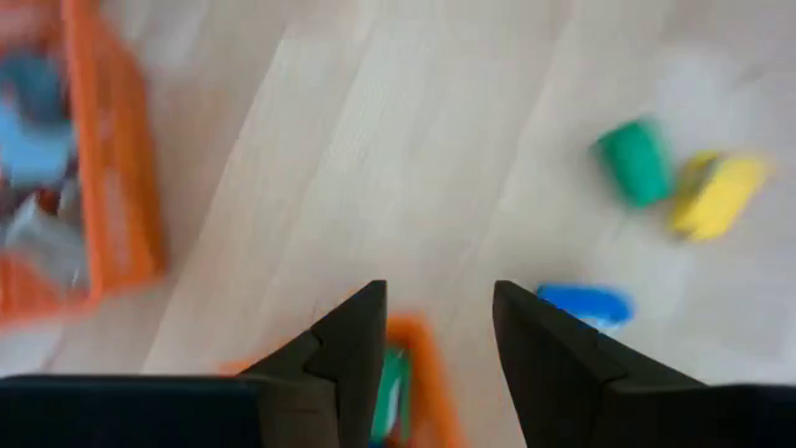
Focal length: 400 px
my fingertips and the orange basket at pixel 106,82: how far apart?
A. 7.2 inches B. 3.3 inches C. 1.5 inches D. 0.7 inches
A.
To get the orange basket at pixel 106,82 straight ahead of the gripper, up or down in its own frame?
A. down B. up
B.
